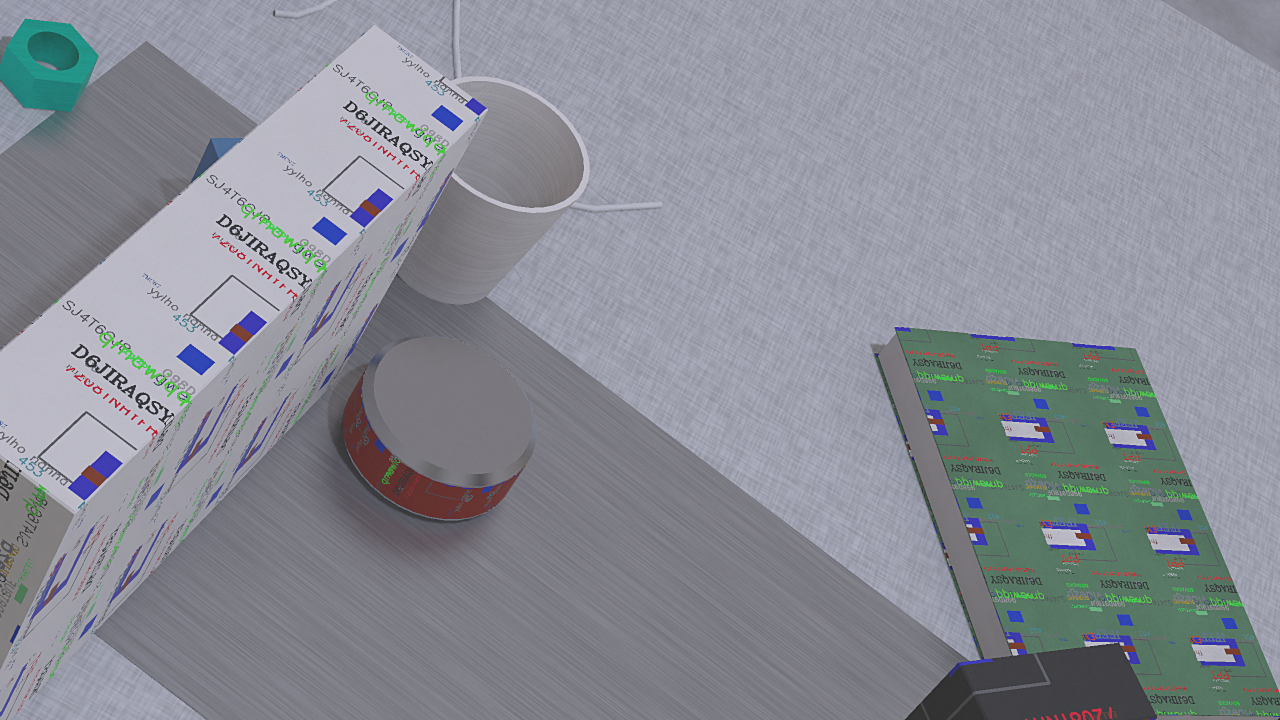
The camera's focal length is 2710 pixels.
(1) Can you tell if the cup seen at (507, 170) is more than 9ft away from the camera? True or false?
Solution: False
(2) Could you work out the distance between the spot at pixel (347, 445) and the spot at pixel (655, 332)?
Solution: 0.7ft
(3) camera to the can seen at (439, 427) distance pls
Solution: 4.0ft
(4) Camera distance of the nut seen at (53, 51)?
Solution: 4.2ft
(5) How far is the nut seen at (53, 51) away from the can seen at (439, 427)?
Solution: 0.9ft
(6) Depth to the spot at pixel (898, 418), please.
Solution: 4.6ft
